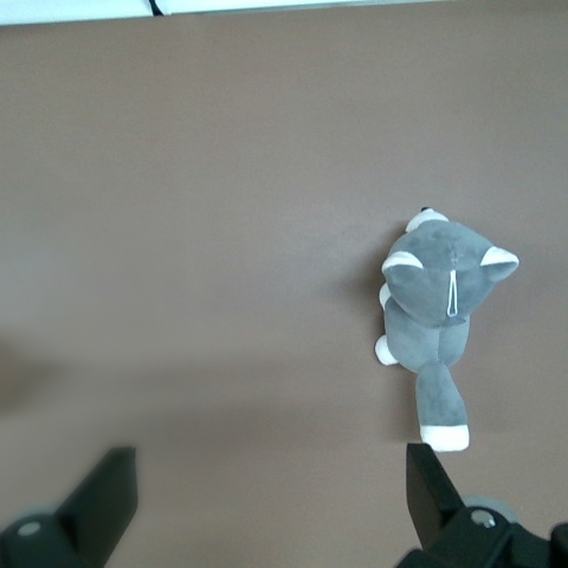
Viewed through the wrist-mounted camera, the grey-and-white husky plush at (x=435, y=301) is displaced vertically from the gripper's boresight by 7 mm up.
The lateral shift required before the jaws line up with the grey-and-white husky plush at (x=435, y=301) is 153 mm to the right.
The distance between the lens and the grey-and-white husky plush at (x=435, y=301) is 476 mm.
